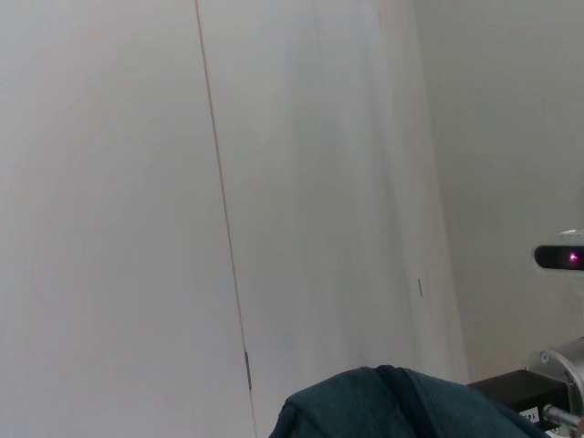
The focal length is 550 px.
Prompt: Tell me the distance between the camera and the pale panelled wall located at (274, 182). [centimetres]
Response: 75.5

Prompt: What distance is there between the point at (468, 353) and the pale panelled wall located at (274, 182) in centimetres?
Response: 110.8

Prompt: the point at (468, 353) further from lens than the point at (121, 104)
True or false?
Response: true

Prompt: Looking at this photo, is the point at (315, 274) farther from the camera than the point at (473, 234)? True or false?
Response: false

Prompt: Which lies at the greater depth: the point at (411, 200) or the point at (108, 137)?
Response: point at (411, 200)

